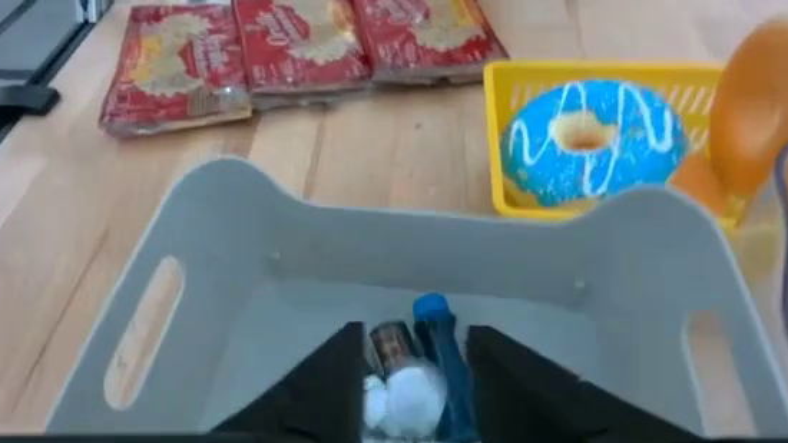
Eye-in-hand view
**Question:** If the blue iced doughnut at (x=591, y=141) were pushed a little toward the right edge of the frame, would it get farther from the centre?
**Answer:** yes

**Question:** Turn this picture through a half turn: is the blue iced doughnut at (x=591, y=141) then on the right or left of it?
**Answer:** left

